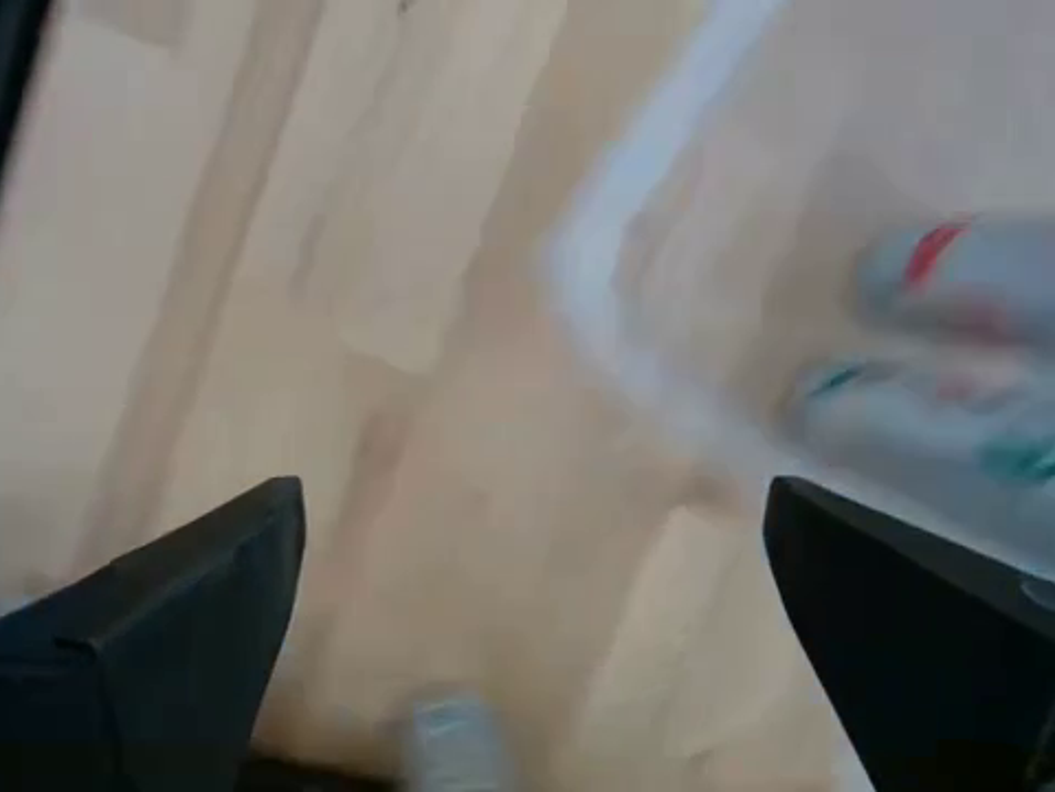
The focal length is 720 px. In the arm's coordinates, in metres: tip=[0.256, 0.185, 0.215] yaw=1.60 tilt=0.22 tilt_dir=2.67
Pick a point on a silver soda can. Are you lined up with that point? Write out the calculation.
Silver soda can: pixel (1038, 454)
Where the gripper would land: (445, 348)
Error right in the picture ~ 0.194 m
Error up in the picture ~ -0.025 m
Picture right, in the arm's axes = (cos(yaw), sin(yaw)) = (cos(1.60), sin(1.60)) = (-0.029, 1.000)
Picture up, in the arm's axes = (-sin(yaw), cos(yaw)) = (-1.000, -0.029)
Move = error right * picture right + error up * picture up = 0.194 * (-0.029, 1.000) + (-0.025) * (-1.000, -0.029) = (0.019, 0.195) m
Target = tip + move = (0.256, 0.185) + (0.019, 0.195) = (0.275, 0.380) m
Length of the move = sqrt(0.019**2 + 0.195**2) = 0.196 m
Lined up (within 0.02 m)? 0.196 >= 0.02, so no
